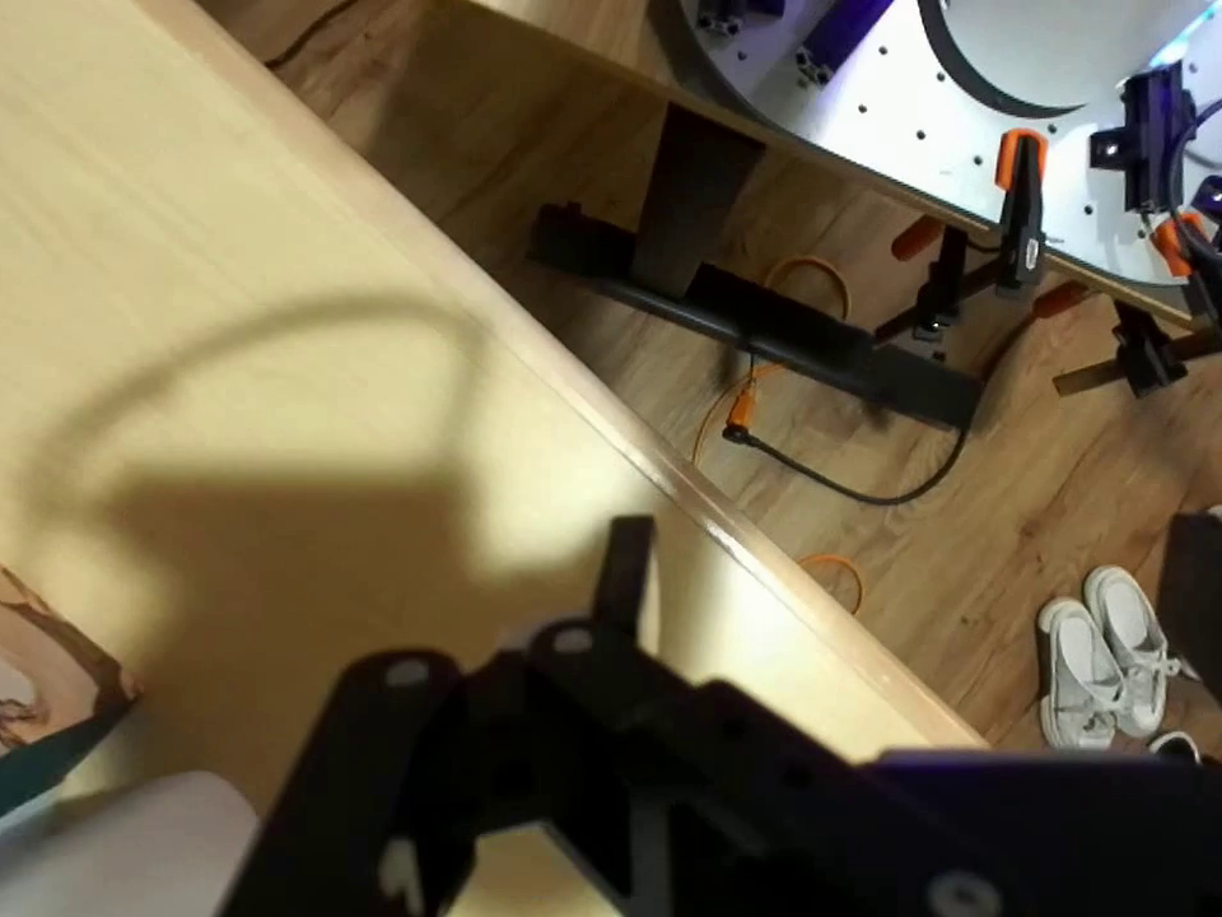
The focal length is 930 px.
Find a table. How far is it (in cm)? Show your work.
Pixel: (110, 190)
Opposite edges: (61, 792), (516, 303)
Apparent span = sqrt((516 - 61)^2 + (792 - 303)^2) = 668 px
Actual span: about 35.6 cm
Distance from the camera = focal length * actual span / apparent span = 930 * 35.6 / 668 = 49.6 cm
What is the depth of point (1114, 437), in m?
1.414
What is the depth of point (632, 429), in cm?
56.5
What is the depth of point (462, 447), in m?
0.543
